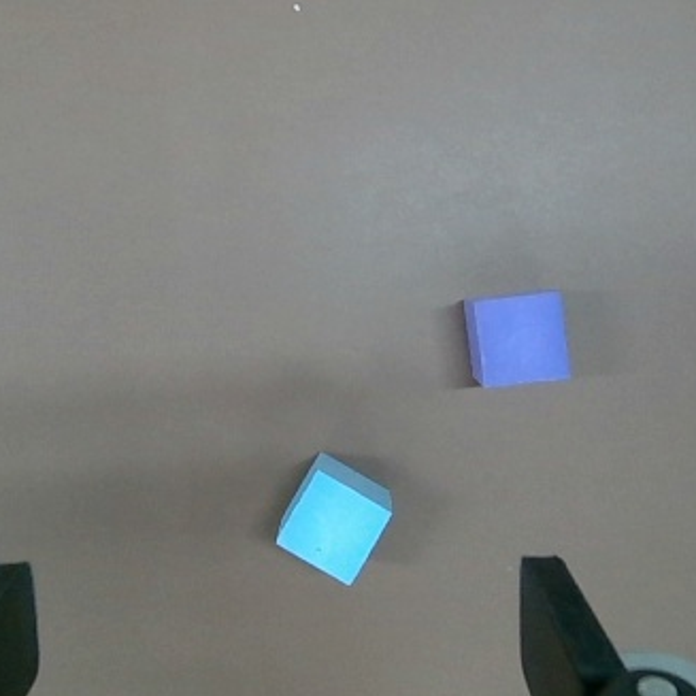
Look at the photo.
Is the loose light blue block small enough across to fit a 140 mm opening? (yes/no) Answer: Yes.
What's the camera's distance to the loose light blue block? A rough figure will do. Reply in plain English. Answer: Close to 564 mm.
